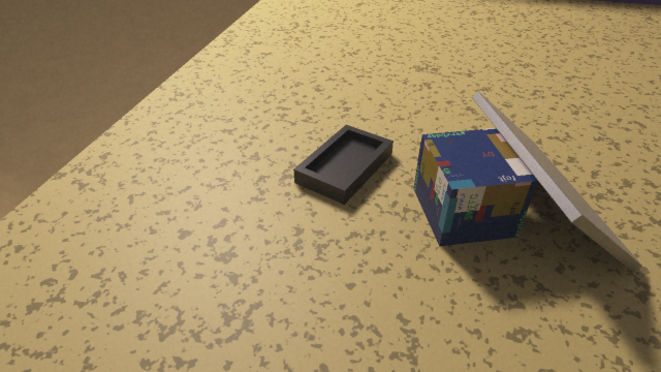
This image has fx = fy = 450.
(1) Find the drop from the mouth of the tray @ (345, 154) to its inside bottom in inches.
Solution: 0.3 in.
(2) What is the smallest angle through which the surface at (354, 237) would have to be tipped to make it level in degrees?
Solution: 0 degrees.
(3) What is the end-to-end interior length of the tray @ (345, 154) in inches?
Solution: 2.6 in.
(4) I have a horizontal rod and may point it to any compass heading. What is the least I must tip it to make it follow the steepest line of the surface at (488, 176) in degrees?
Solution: 0 degrees.
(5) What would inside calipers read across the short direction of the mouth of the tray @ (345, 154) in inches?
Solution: 1.4 in.
